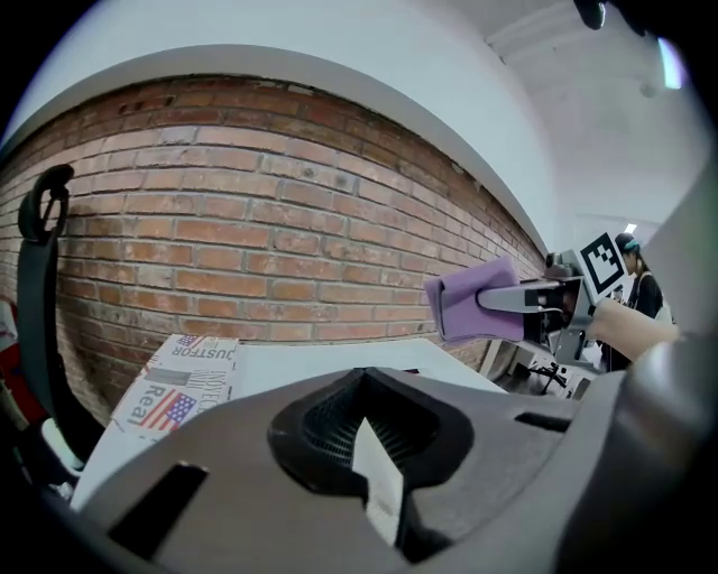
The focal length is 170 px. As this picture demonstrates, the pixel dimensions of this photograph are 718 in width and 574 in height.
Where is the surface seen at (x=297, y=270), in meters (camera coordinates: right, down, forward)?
(-0.156, -0.038, 0.405)

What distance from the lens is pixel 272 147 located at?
1.017 ft

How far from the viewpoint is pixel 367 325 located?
1.732 feet

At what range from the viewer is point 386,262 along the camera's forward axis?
50.8cm

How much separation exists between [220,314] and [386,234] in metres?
0.497

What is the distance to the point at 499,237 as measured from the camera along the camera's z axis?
794 millimetres

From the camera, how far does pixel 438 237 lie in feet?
1.896

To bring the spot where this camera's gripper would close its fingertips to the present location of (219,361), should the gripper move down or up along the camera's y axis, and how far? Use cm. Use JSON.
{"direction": "down", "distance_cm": 9.2}

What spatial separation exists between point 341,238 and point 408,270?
0.828 ft

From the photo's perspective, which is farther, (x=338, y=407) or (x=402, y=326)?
(x=402, y=326)

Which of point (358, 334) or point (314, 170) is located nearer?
point (314, 170)

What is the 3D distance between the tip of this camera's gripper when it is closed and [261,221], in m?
0.391

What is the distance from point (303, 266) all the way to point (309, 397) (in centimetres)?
37.4

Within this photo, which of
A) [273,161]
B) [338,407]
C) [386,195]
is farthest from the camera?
[386,195]

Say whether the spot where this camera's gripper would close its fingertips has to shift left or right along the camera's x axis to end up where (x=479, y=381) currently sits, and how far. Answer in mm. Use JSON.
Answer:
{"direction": "right", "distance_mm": 319}

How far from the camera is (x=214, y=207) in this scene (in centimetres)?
29.2

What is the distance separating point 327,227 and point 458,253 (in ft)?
1.799

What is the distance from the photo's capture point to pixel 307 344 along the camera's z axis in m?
0.458

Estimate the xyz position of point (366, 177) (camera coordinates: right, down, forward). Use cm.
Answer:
(1.6, -30.1, 42.3)

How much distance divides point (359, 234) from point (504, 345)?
1704 millimetres

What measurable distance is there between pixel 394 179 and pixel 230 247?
0.481 m

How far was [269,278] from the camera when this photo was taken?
0.381 meters

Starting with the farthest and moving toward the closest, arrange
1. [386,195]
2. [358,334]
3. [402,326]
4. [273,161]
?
[402,326], [358,334], [386,195], [273,161]

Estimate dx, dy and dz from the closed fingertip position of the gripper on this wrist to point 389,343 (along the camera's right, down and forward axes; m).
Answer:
(0.091, 0.142, 0.442)

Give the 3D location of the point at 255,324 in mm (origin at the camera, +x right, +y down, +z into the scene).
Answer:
(-268, 99, 386)

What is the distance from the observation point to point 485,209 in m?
0.684

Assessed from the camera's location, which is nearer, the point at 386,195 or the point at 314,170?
the point at 314,170
